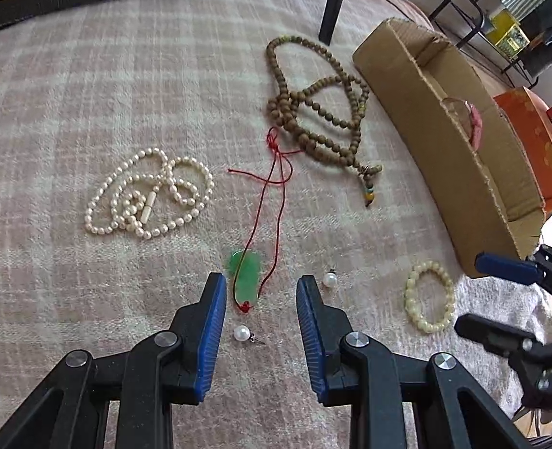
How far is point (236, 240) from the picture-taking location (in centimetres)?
16.3

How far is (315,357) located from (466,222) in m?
0.212

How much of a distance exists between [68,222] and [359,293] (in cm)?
17.7

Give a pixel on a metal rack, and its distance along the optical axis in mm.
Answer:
[480,23], 1127 mm

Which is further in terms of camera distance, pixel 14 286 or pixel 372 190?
pixel 372 190

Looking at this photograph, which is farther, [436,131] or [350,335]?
[436,131]

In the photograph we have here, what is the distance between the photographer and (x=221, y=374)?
0.138m

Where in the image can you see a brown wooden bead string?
[317,110]

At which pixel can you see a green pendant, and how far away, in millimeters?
[245,284], 157 millimeters

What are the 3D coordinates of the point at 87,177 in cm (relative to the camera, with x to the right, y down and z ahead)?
(-10.3, -2.5, 13.8)

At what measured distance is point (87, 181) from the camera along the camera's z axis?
0.138 metres

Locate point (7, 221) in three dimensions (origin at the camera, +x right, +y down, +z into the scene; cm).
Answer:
(-14.4, 0.1, 11.1)

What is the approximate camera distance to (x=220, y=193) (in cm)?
16.8

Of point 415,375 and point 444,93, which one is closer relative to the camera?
point 415,375

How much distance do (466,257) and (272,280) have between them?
0.621ft

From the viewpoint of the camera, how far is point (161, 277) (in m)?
0.142

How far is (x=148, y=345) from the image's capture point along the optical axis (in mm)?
73

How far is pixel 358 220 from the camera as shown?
202mm

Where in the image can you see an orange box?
[539, 135]

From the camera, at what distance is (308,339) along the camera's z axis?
3.60 inches

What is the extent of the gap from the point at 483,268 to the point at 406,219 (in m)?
0.077

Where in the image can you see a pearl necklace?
(148, 202)
